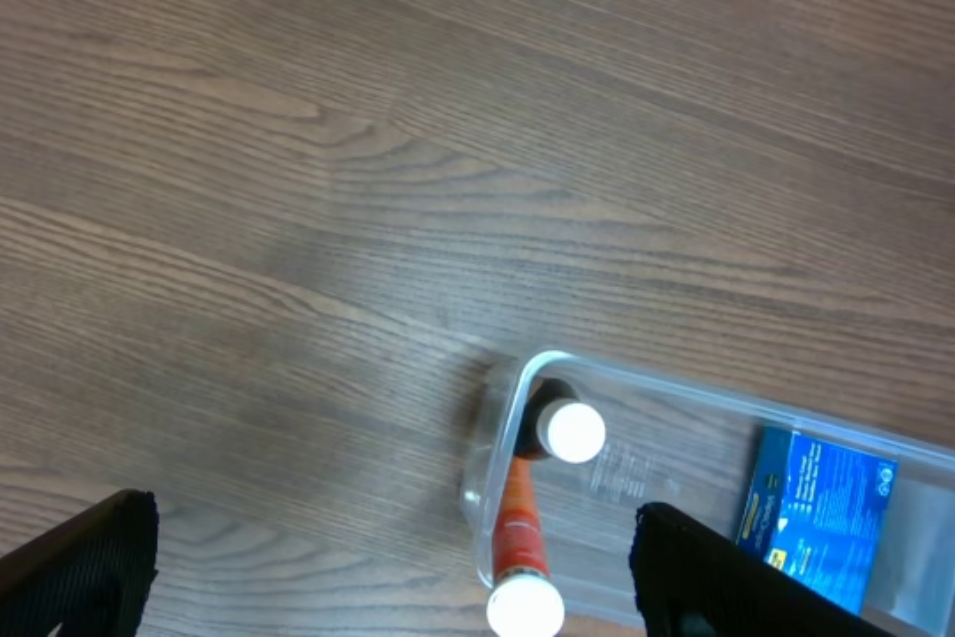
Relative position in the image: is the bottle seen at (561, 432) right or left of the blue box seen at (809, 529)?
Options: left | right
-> left
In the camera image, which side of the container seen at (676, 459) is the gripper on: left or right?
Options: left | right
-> left
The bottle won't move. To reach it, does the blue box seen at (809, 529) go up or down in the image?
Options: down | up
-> up
